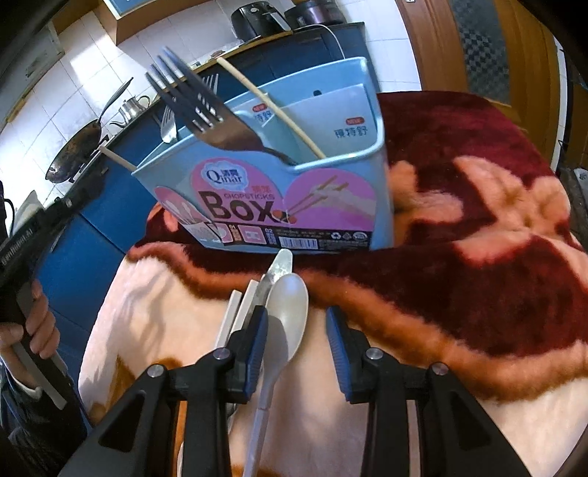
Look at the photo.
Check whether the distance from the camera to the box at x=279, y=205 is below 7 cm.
no
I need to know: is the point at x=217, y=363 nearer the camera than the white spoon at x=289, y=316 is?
yes
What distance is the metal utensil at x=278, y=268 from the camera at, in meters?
0.147 m
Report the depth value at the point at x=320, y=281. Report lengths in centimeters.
13.9 cm
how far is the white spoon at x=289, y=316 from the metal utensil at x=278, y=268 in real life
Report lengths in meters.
0.035 m
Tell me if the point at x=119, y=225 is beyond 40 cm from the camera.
yes
